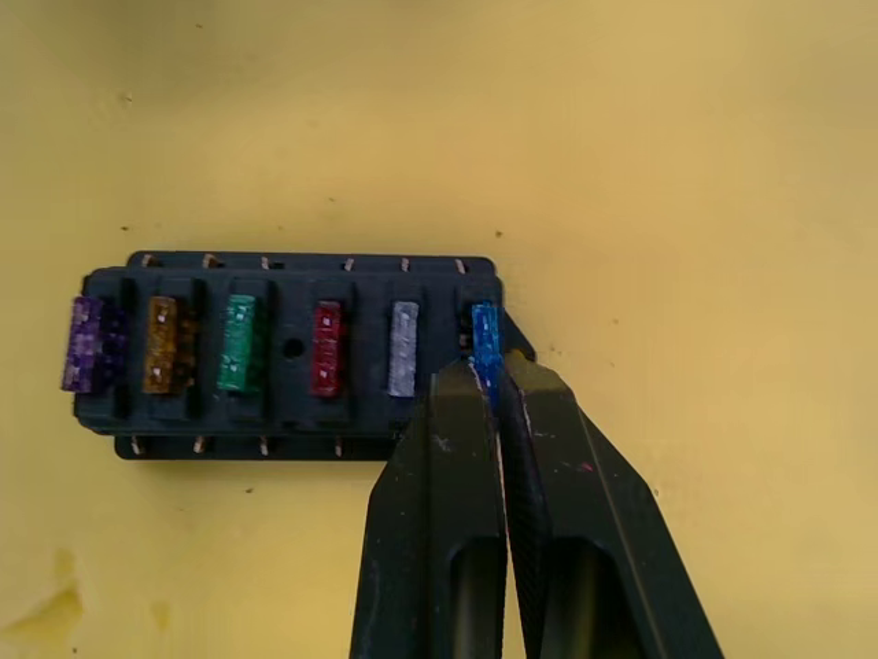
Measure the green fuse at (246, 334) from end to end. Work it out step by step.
True size ~ 2.0 cm
Edge pixels: (239, 392), (251, 297)
Apparent size = sqrt((251 - 239)**2 + (392 - 297)**2) = 96 px
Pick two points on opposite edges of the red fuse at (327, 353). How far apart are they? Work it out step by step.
True size ~ 2.1 cm
Edge pixels: (326, 397), (330, 303)
Apparent size = sqrt((330 - 326)**2 + (397 - 303)**2) = 94 px
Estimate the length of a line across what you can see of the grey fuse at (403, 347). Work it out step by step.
True size ~ 2.0 cm
Edge pixels: (401, 395), (405, 302)
Apparent size = sqrt((405 - 401)**2 + (395 - 302)**2) = 93 px
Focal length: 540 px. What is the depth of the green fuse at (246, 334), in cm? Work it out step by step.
Depth = focal length * true size / apparent size = 540 * 2.0 / 96 = 11.2 cm
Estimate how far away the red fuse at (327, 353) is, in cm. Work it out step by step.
Depth = focal length * true size / apparent size = 540 * 2.1 / 94 = 12.1 cm
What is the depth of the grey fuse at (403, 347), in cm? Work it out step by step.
Depth = focal length * true size / apparent size = 540 * 2.0 / 93 = 11.6 cm
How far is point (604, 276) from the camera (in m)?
0.15
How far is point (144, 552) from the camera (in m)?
0.14
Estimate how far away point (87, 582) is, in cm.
13.5
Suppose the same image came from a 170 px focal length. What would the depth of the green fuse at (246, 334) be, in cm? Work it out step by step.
Depth = focal length * true size / apparent size = 170 * 2.0 / 96 = 3.5 cm
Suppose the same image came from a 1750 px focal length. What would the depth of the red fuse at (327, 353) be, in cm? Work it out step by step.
Depth = focal length * true size / apparent size = 1750 * 2.1 / 94 = 39.1 cm
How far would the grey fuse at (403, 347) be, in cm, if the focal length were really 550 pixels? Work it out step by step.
Depth = focal length * true size / apparent size = 550 * 2.0 / 93 = 11.8 cm
